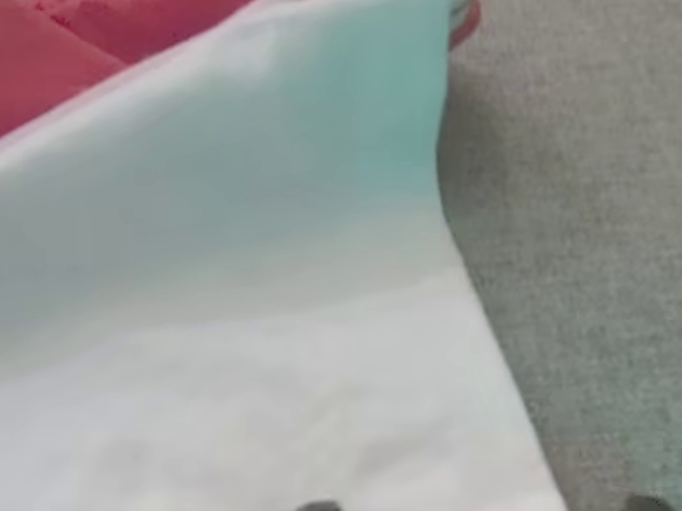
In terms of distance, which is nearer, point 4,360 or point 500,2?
point 4,360

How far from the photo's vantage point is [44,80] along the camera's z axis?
0.152m

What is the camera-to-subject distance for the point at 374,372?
0.375ft

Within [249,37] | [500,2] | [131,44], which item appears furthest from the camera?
[500,2]

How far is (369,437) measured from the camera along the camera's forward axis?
4.20 inches

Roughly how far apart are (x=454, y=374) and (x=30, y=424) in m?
0.056

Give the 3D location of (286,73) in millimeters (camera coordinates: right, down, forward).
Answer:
(-7, -23, 125)

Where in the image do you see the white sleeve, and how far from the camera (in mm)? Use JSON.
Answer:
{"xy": [49, 461], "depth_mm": 111}

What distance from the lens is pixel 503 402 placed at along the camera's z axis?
0.106 meters

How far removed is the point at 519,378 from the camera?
0.110 meters

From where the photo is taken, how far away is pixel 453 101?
0.530 feet

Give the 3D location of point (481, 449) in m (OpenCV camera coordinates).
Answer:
(0.017, 0.023, 0.101)

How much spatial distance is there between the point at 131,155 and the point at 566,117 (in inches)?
2.87

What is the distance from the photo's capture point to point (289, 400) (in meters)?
0.113

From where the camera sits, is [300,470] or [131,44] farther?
[131,44]

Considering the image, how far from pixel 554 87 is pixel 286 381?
79 mm

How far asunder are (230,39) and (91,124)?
0.070 feet

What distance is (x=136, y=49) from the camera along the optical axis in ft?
0.548
